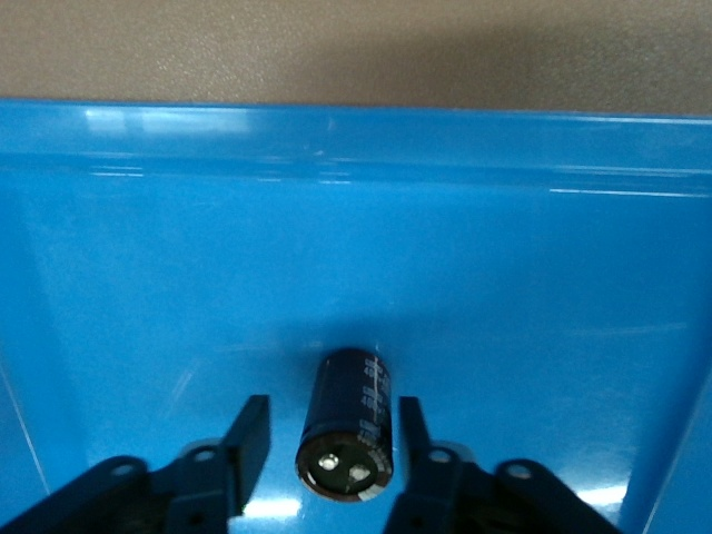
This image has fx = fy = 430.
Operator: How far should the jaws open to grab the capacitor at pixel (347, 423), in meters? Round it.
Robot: 0.03 m
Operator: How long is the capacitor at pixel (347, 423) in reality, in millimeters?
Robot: 53 mm
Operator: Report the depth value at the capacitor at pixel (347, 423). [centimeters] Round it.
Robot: 13 cm
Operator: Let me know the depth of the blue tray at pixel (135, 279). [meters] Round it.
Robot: 0.16 m
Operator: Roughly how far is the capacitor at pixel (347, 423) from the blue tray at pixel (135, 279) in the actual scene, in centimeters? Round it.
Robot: 10 cm
